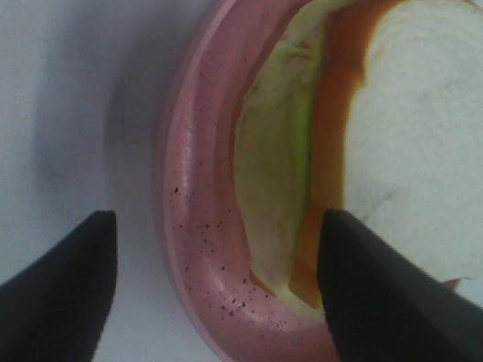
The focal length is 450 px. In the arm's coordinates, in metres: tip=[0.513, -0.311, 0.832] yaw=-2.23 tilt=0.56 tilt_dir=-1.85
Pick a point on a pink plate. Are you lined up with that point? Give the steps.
Pink plate: pixel (241, 321)
Spot straight below the gripper: (119, 173)
Offset right in the picture ≈ 0.054 m
Offset up in the picture ≈ -0.076 m
Picture right, in the arm's axes = (cos(yaw), sin(yaw)) = (cos(-2.23), sin(-2.23)) = (-0.612, -0.790)
Picture up, in the arm's axes = (-sin(yaw), cos(yaw)) = (0.790, -0.612)
Move = offset right × picture right + offset up × picture up = 0.054 × (-0.612, -0.790) + (-0.076) × (0.790, -0.612) = (-0.093, 0.004) m
New position = tip + move = (0.513, -0.311) + (-0.093, 0.004) = (0.420, -0.307) m
Length of the move = √((-0.093)² + 0.004²) = 0.093 m
Lined up (within 0.02 m)? 0.093 ≥ 0.02, so no
